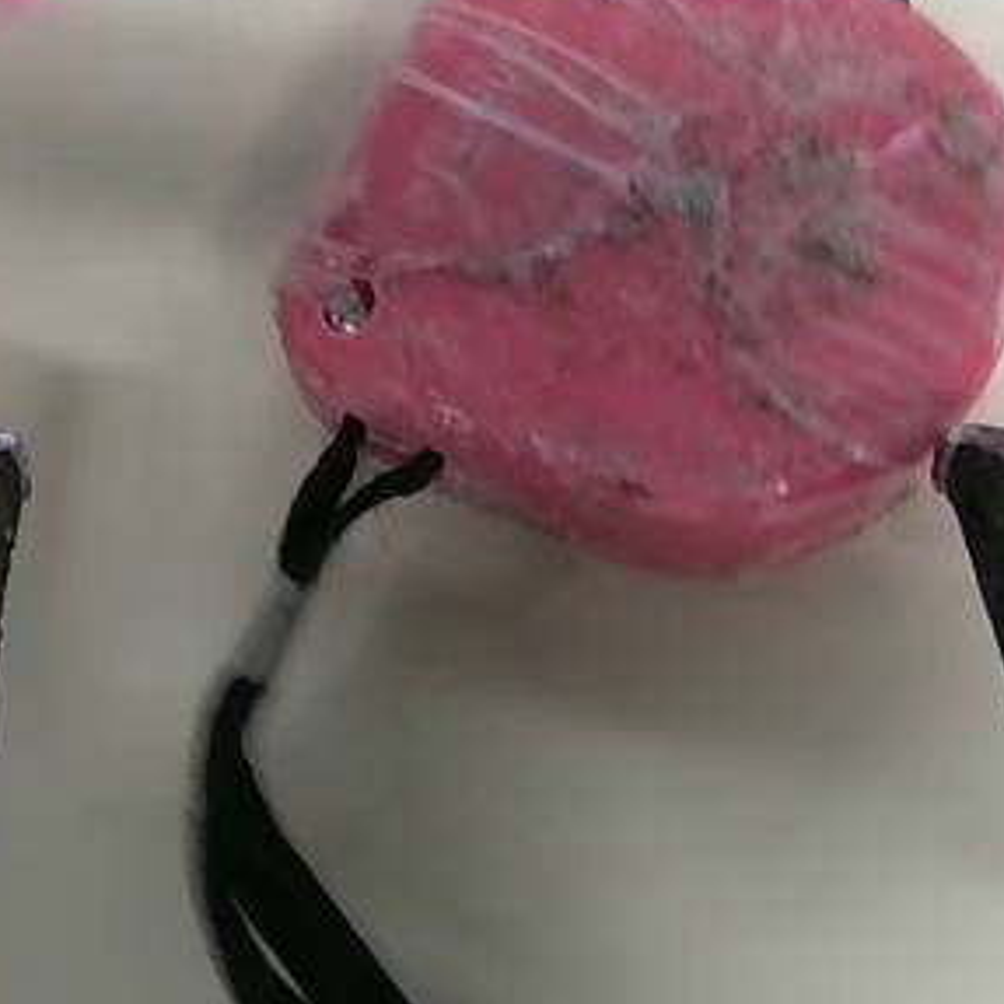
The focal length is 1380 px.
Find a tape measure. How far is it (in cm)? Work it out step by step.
Pixel: (680, 257)
Edge pixels: (362, 126), (994, 363)
Size in the image = sqrt((994 - 362)^2 + (363 - 126)^2) = 675 px
Physical size: about 5.4 cm
Distance = focal length * physical size / size in the image = 1380 * 5.4 / 675 = 11.0 cm
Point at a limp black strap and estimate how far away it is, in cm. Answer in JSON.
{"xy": [274, 904], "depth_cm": 10.2}
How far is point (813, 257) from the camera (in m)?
0.11
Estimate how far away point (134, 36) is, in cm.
14.4
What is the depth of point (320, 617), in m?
0.12
